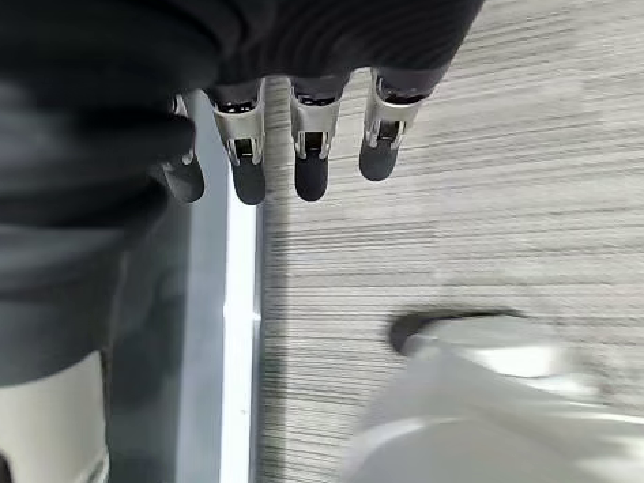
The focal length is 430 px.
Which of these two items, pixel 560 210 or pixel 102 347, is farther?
pixel 560 210

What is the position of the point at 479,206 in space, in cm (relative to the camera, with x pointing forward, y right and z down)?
(58.9, 20.3, -4.6)

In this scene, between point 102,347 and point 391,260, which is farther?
point 391,260

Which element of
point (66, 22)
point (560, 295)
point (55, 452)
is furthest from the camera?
point (560, 295)

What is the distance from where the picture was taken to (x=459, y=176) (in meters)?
0.598

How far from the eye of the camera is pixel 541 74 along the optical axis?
0.594m

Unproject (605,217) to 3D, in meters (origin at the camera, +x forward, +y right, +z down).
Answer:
(0.564, 0.341, -0.029)

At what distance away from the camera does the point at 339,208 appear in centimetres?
62.5

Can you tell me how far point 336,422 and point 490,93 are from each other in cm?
48.9

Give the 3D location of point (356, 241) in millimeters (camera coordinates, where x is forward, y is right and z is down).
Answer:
(615, 46, 0)

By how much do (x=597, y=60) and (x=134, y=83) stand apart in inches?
26.73

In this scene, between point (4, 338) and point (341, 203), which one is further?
point (341, 203)

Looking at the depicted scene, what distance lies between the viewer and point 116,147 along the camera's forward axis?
0.165 ft

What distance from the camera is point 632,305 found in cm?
55.0

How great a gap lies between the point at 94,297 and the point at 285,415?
1.972 feet

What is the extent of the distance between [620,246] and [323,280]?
1.189ft

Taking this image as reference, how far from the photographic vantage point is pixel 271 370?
61.3cm

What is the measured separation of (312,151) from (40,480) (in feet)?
0.481

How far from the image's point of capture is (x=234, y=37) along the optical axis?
0.064 metres

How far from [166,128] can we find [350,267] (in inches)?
22.01

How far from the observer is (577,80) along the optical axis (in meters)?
0.586

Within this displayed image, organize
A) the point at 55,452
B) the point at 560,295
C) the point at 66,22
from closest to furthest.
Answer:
the point at 66,22 → the point at 55,452 → the point at 560,295

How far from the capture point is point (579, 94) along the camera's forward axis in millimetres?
584
